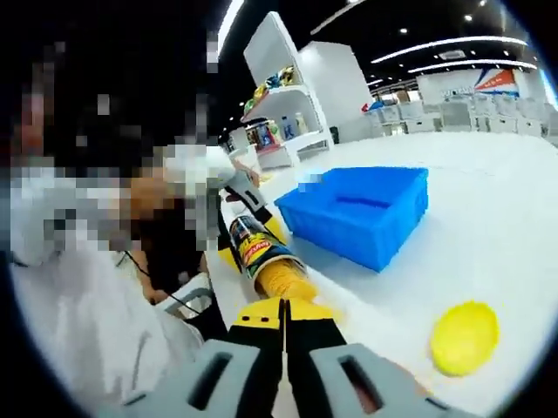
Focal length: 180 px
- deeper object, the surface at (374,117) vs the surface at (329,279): The surface at (374,117).
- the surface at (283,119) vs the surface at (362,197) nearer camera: The surface at (362,197).
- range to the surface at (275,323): 72 mm.
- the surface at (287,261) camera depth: 206 mm.
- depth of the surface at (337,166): 722 mm.
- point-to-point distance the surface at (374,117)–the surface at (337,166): 2254 mm.
